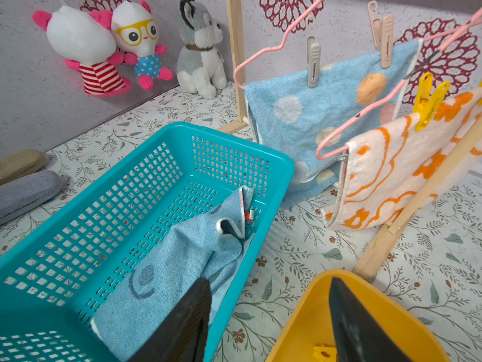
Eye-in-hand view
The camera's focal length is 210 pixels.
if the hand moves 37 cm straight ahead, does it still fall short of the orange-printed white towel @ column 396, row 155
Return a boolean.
false
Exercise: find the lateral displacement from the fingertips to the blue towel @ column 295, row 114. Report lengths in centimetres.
right 3.8
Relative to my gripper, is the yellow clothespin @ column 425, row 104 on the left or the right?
right
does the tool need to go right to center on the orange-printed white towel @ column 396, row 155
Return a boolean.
true
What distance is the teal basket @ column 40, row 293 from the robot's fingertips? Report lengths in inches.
14.3
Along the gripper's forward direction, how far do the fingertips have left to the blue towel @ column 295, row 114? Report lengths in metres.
0.264
